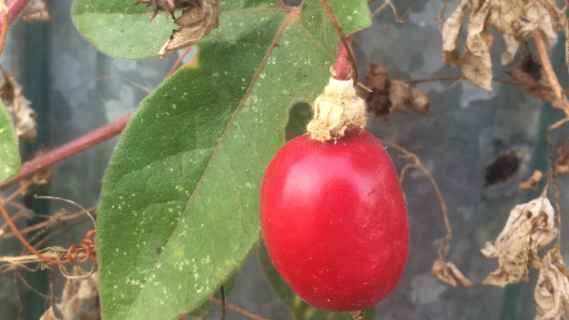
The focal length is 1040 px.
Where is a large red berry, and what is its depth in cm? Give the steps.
Pixel: (335, 220)
Opposite edges: (319, 141), (355, 311)
Apparent size = √((355 - 319)² + (311 - 141)²) = 174 px
True size ≈ 2.7 cm
Depth = focal length · true size / apparent size = 1040 · 2.7 / 174 = 16.1 cm
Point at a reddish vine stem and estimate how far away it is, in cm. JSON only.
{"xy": [30, 167], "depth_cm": 22.6}
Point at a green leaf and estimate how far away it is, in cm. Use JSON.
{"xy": [210, 157], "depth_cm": 18.4}
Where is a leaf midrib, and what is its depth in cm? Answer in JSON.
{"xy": [229, 126], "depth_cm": 18.6}
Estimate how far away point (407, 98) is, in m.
0.234
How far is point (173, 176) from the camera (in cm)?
18.2
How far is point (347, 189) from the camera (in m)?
0.161
